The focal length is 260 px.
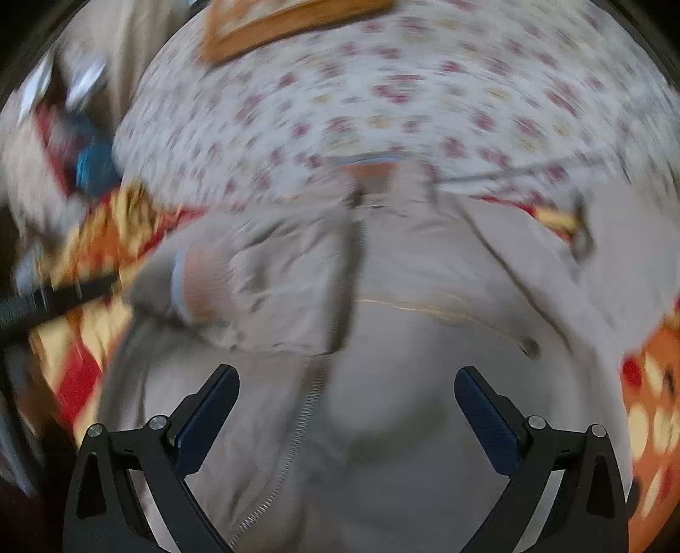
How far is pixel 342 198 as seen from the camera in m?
0.298

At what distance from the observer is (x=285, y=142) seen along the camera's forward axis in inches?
13.69

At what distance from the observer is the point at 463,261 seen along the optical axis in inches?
8.39

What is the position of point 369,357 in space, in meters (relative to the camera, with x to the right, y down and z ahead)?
(0.016, 0.043, 0.166)

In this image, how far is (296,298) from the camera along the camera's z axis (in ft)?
0.695

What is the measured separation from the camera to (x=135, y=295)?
218 mm

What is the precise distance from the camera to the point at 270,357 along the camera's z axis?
0.572 feet

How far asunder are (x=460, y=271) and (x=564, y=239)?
172 millimetres

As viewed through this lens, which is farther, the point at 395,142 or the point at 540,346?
the point at 395,142

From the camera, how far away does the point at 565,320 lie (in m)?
0.122

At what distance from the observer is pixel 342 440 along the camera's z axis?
0.414 feet

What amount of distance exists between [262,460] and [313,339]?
9.1cm

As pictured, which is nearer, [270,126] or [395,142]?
[395,142]

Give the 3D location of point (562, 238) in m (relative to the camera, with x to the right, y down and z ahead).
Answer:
(0.260, -0.062, 0.226)

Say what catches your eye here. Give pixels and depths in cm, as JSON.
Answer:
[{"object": "zipper", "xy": [297, 429], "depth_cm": 13.3}]

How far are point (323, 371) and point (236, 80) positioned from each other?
514mm

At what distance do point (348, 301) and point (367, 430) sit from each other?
0.330ft

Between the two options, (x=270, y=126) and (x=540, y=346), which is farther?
(x=270, y=126)
